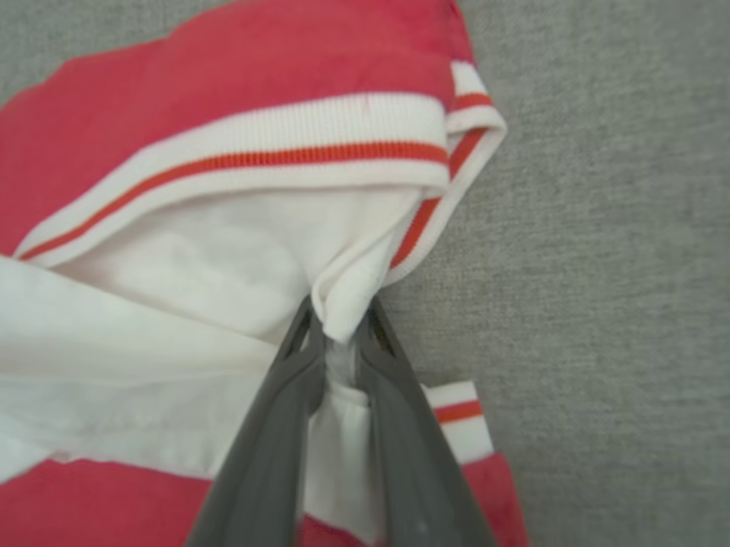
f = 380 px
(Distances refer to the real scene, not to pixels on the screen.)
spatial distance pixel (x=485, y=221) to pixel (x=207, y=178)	62 millimeters
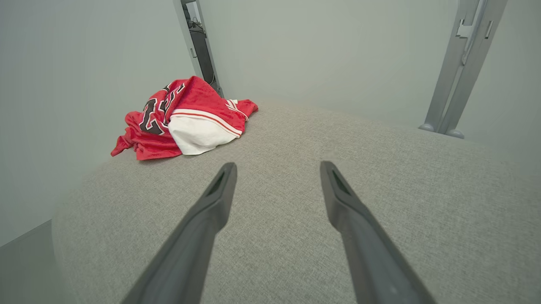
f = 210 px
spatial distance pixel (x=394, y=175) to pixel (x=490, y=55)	456 millimeters
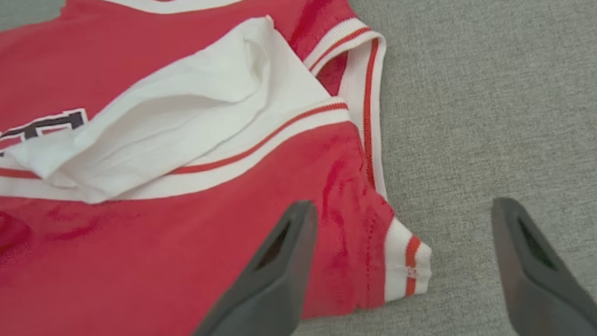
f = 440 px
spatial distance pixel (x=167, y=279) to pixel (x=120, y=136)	64 millimeters
